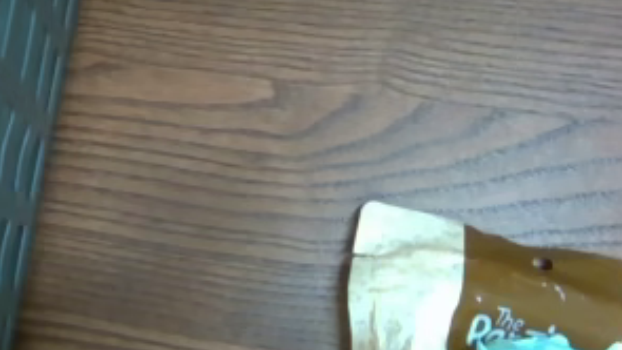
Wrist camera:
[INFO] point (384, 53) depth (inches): 13.0
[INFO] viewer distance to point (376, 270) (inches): 11.7
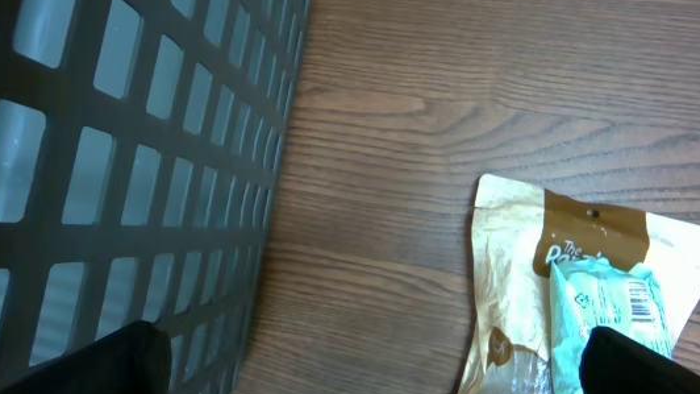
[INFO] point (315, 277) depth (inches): 12.5
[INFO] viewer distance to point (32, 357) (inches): 4.2
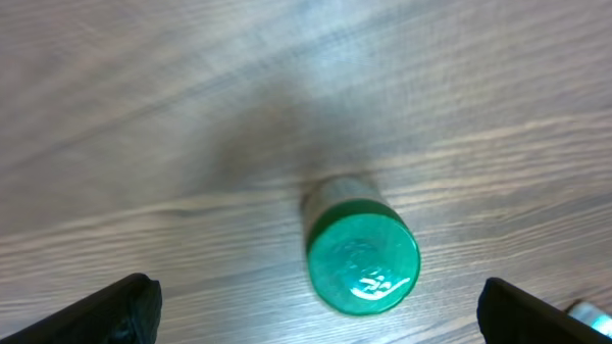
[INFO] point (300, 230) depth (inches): 10.5
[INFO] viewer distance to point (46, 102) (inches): 9.4
